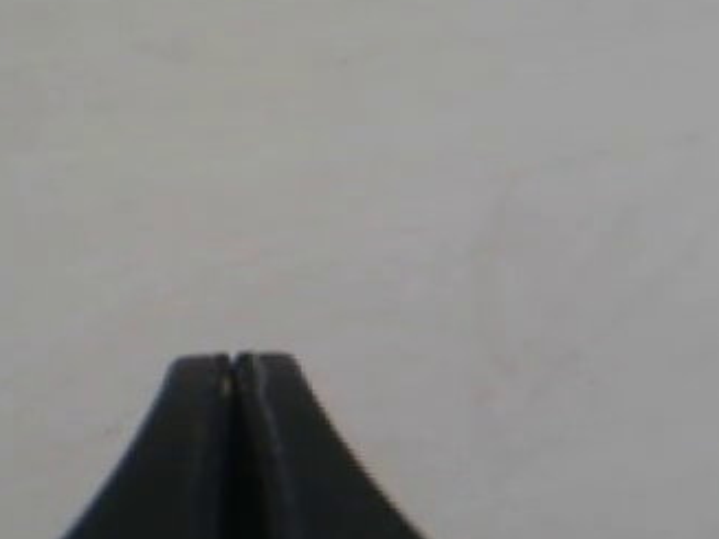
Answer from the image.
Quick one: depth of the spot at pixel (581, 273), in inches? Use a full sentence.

The spot at pixel (581, 273) lies at roughly 10.2 inches from the camera.

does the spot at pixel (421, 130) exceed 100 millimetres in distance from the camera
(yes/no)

yes

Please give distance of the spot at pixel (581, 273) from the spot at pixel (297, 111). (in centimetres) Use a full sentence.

The segment joining the spot at pixel (581, 273) and the spot at pixel (297, 111) has a length of 7.6 centimetres.

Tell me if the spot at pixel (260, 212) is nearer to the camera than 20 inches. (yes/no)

yes

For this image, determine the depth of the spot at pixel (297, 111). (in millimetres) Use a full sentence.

The camera is separated from the spot at pixel (297, 111) by 263 millimetres.

